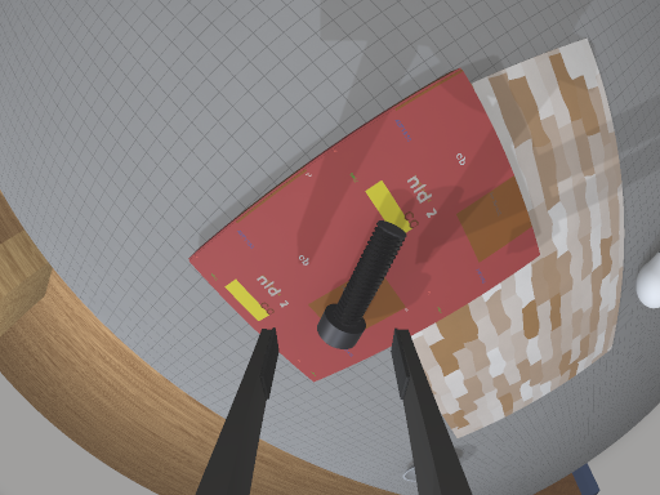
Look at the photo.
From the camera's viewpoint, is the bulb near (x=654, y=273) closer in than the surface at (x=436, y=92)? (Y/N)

N

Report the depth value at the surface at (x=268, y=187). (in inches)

The camera is 6.1 in from the surface at (x=268, y=187).

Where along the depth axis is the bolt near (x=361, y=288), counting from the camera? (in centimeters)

Its depth is about 14.1 cm.

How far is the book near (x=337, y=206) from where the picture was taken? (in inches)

5.7 in from the camera.

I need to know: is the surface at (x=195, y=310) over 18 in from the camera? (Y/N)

N

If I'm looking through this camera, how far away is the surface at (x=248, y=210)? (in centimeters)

Close to 14.6 cm.

